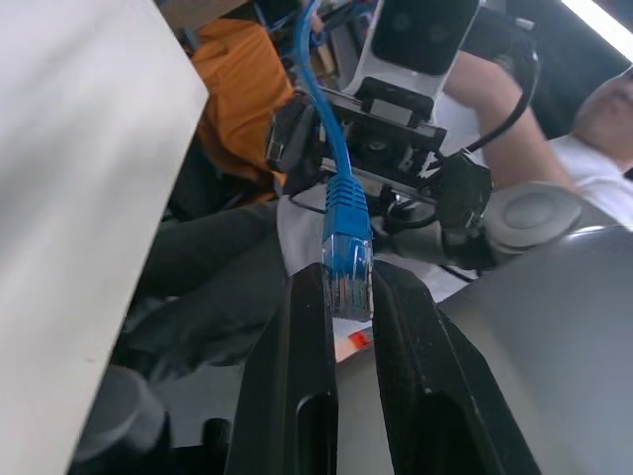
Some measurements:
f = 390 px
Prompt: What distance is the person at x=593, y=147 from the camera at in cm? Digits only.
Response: 82.4

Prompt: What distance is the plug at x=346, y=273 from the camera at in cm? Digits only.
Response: 9.8

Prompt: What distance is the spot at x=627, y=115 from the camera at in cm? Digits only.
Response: 78.8

